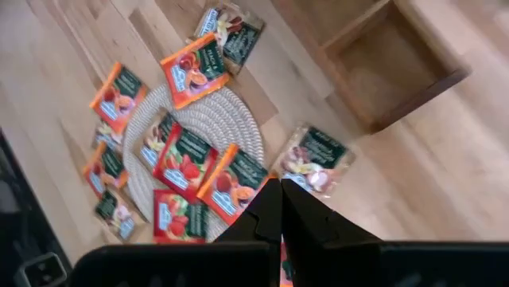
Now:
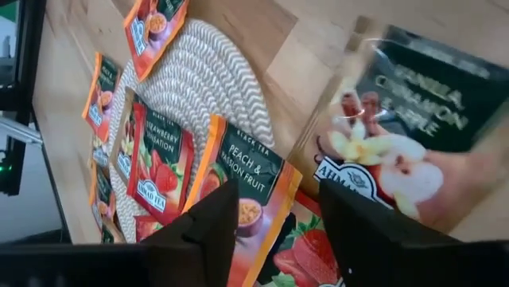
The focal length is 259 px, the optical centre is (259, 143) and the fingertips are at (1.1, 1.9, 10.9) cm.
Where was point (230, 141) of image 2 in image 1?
[239, 158]
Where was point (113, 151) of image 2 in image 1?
[134, 143]
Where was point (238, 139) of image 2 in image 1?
[245, 158]
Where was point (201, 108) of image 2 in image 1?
[223, 137]
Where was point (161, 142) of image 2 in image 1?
[193, 151]
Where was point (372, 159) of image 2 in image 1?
[305, 172]
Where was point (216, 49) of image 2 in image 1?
[240, 112]
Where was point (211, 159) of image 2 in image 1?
[226, 165]
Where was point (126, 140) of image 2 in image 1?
[153, 140]
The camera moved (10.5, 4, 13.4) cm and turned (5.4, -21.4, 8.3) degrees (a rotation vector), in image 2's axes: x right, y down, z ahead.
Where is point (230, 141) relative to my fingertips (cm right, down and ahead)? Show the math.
Same point in image 1: (239, 158)
Lens distortion: small
Corrected for the turn = (239, 158) rotated by (-5.4, 21.4, -8.3) degrees = (343, 180)
Parallax in x = 343 - 230 = 113 px
Pixels from centre = 343 - 259 = 84 px
Depth = (focal length × move right - pixels from centre × move ahead) / parallax = (259 × 10.5 - 84 × 13.4) / 113 = (2719.5 - 1125.6) / 113 = 1593.9 / 113 = 14.1 cm
Right of the camera = (x - centre x) × depth / focal length = (230 - 259) × 14.1 / 259 = -1.6 cm
Down from the camera = (y - centre y) × depth / focal length = (141 - 143) × 14.1 / 259 = -0.1 cm
Offset = (right, down, depth) - fingertips = (-1.6, -0.1, 14.1) - (1.1, 1.9, 10.9) = (-2.7, -2.0, 3.2) cm
Between the fingers? no
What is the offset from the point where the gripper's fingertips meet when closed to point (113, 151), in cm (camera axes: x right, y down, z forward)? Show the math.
Same point in image 1: (134, 143)
Lens distortion: small
Corrected for the turn = (134, 143) rotated by (-5.4, 21.4, -8.3) degrees = (241, 176)
Parallax in x = 241 - 113 = 128 px
Pixels from centre = 241 - 259 = -18 px
Depth = (focal length × move right - pixels from centre × move ahead) / parallax = (259 × 10.5 - (-18) × 13.4) / 128 = (2719.5 - (-241.2)) / 128 = 2960.7 / 128 = 23.1 cm
Right of the camera ≈ -13.2 cm
Down from the camera ≈ 0.7 cm
Offset = (right, down, depth) - fingertips = (-13.2, 0.7, 23.1) - (1.1, 1.9, 10.9) = (-14.3, -1.2, 12.2) cm
Between the fingers? no
